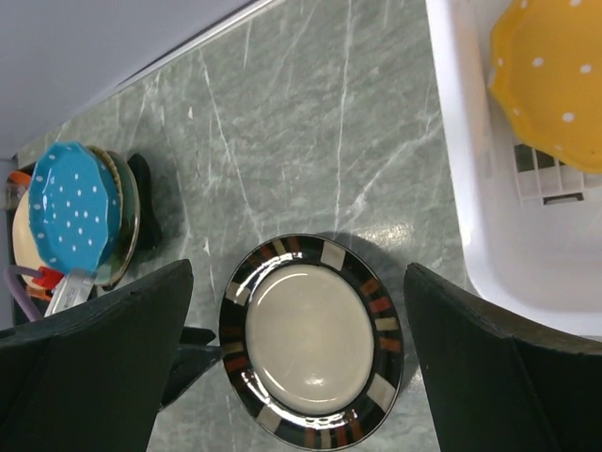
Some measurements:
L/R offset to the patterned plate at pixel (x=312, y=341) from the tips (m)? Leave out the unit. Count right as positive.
+0.010
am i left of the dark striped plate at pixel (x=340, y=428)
Yes.
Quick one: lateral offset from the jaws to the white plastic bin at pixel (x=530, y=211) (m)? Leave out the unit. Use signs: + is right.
+0.192
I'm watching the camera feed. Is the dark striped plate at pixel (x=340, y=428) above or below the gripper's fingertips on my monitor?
Below.
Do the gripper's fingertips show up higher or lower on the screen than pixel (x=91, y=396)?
Higher.
